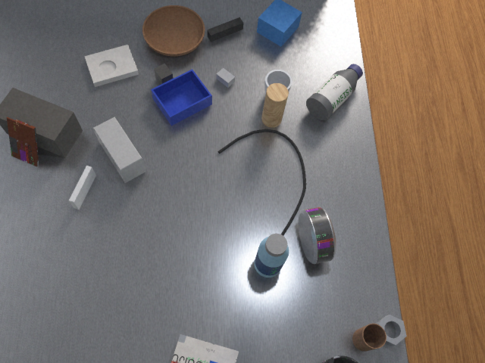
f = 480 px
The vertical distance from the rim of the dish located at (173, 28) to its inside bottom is 0.017 metres.
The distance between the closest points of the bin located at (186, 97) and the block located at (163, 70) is 0.007 metres.
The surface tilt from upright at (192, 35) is 90°.
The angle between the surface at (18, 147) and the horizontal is 65°.
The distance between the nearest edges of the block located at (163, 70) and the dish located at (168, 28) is 0.030 metres.
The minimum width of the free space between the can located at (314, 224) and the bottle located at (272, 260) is 0.038 metres.
